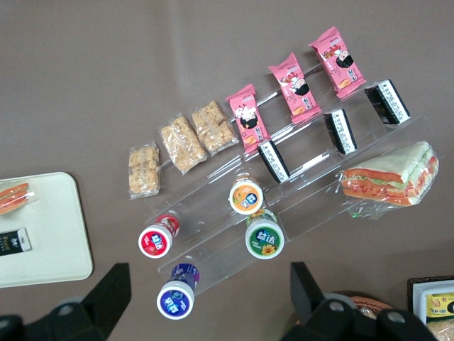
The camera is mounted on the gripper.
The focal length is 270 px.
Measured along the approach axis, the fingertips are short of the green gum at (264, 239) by 9 inches.
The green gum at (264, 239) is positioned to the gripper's right.
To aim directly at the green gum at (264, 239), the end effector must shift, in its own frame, down.
